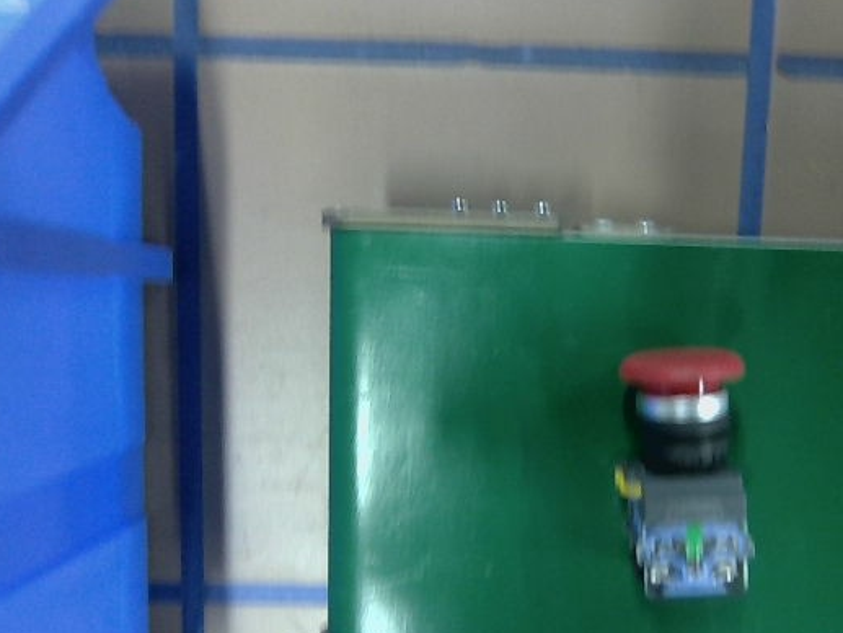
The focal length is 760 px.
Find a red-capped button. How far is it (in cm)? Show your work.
Position in the image: (693, 369)
Edges: (620, 371), (744, 371)
Size in the image = 744 - 620 = 124 px
Actual size ≈ 4.2 cm
Depth = focal length * actual size / size in the image = 760 * 4.2 / 124 = 25.7 cm
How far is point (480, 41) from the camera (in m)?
0.32
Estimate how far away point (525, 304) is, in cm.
26.0
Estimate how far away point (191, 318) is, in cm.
32.8
